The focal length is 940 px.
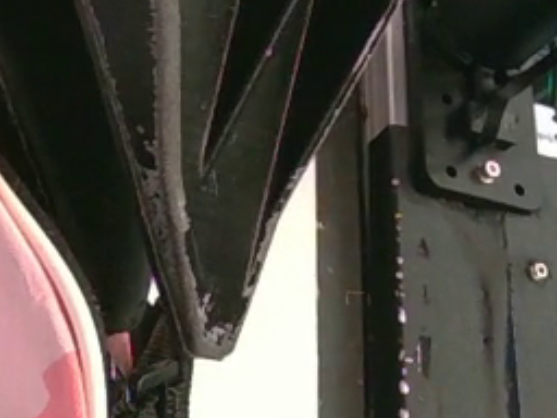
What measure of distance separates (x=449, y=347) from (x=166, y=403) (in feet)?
0.998

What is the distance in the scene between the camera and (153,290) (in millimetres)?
155

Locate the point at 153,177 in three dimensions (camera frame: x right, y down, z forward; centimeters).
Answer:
(-2.0, -0.5, 14.5)

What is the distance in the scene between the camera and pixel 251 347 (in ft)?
1.278

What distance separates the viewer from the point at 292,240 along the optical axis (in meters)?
0.423

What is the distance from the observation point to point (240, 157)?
0.535 feet

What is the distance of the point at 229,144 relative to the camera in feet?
0.524

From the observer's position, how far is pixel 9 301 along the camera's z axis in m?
0.150

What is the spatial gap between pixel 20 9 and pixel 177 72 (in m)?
0.027

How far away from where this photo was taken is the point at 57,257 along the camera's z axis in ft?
0.455

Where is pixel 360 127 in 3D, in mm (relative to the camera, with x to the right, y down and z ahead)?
(37, -38, 479)

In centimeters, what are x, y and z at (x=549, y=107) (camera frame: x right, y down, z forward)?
(13.8, -5.0, 53.1)

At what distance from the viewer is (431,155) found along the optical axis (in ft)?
1.534

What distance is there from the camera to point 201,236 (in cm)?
15.6
